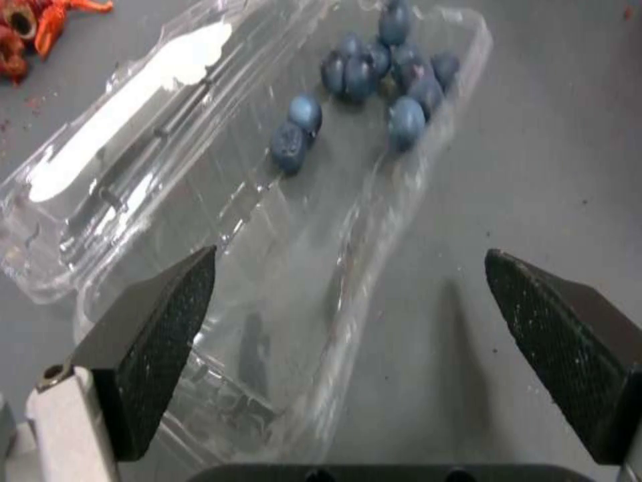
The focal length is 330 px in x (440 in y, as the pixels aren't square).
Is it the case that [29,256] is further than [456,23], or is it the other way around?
[456,23]

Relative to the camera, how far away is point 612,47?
20.9 cm

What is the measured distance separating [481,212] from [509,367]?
5.7 cm

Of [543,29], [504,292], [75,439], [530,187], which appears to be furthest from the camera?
[543,29]

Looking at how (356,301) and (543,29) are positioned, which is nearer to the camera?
(356,301)

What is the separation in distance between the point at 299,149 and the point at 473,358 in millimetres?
106

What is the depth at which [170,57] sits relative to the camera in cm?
18.1

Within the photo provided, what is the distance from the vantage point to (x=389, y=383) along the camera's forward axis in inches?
4.64

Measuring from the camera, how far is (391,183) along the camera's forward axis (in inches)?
6.42

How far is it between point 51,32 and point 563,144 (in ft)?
1.180

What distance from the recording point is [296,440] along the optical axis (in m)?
0.111

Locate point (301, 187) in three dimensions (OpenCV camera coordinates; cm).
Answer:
(-1.0, -2.2, 16.5)

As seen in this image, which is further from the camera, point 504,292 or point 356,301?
point 356,301

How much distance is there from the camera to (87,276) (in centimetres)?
14.7

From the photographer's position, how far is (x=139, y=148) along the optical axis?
6.34 inches

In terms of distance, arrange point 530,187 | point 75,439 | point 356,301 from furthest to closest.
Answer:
point 530,187, point 356,301, point 75,439

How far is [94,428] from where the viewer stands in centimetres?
5.9

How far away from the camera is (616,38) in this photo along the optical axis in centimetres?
21.4

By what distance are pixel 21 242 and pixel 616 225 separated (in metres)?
0.282

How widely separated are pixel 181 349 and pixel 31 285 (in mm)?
108

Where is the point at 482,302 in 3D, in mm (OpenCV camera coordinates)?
(65, 18, 130)

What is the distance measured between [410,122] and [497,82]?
0.304 feet

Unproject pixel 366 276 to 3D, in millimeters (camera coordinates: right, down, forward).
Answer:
(19, 10, 139)
